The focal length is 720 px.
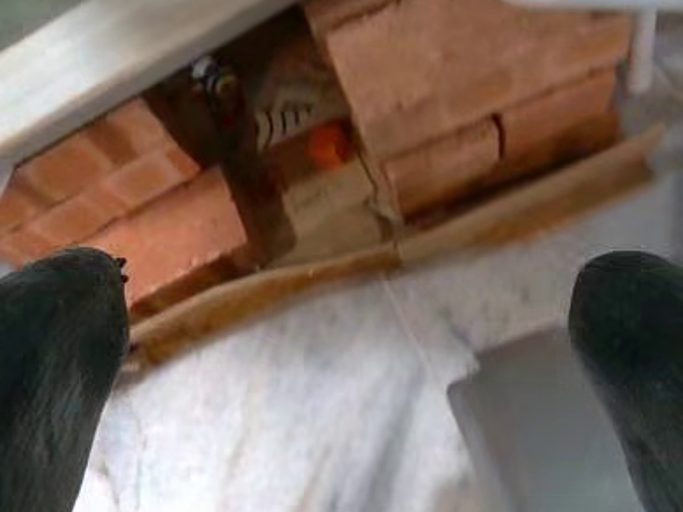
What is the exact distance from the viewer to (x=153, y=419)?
66.1cm

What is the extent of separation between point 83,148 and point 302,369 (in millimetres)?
269

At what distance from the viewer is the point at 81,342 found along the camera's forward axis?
8.2 centimetres

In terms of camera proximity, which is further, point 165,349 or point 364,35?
point 165,349

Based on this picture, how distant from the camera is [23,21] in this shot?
53.6 cm

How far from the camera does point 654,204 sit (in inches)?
24.76

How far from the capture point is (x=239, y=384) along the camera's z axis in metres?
0.655

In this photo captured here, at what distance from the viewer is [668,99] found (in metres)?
0.659

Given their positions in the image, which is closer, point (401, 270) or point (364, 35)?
point (364, 35)

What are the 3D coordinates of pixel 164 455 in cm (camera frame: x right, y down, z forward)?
(-16.1, 18.1, 64.6)

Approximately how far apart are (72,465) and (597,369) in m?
0.067

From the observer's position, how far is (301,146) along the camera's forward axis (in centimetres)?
72.1

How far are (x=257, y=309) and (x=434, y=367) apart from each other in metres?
0.174

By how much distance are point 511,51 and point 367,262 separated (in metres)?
0.230

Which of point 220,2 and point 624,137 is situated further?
point 624,137

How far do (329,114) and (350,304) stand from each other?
0.644 feet

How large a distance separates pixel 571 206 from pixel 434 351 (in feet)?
0.578

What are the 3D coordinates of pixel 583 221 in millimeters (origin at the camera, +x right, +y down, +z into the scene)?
(212, -30, 636)

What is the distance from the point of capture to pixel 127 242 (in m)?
0.658

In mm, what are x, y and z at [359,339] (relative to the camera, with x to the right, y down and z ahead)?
(15, 75, 645)

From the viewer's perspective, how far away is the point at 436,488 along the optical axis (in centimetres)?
58.6
